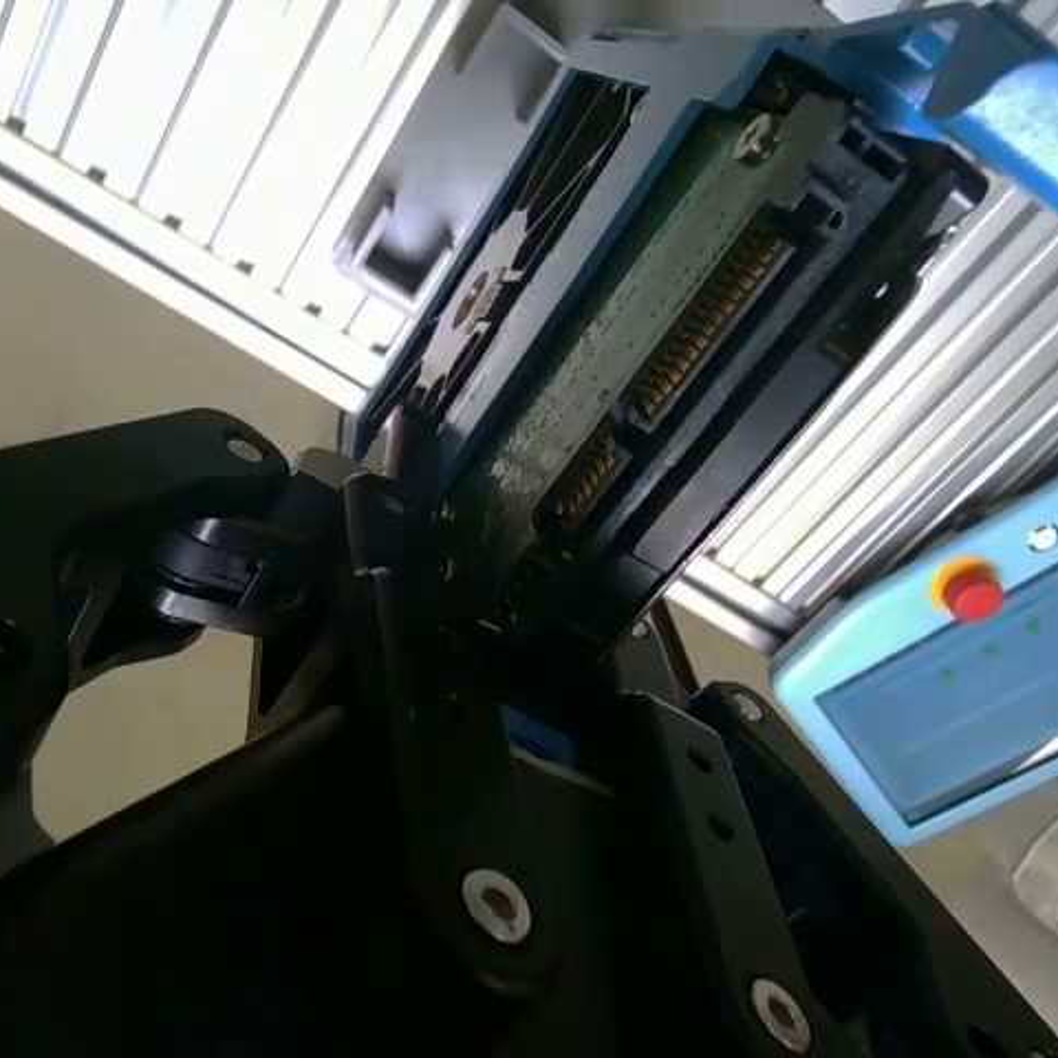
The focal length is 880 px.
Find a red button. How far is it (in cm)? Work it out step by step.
Pixel: (975, 596)
Edges: (950, 612), (995, 580)
Apparent size = √((995 - 950)² + (612 - 580)²) = 55 px
True size ≈ 2.9 cm
Depth = focal length × true size / apparent size = 880 × 2.9 / 55 = 46.4 cm
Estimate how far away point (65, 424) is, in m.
1.397
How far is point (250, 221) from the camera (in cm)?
43.4
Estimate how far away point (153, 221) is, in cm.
43.4
